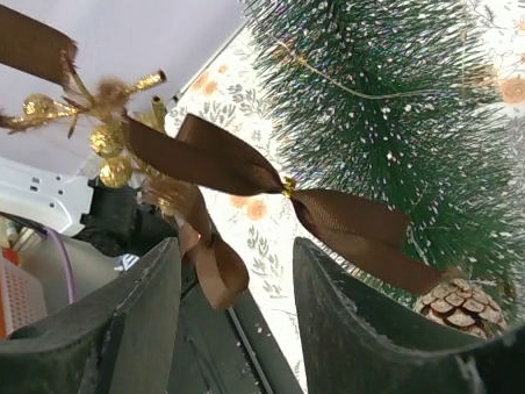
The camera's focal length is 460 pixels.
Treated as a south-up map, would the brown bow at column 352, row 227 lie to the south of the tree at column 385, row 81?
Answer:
No
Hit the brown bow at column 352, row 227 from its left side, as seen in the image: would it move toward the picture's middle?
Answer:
No
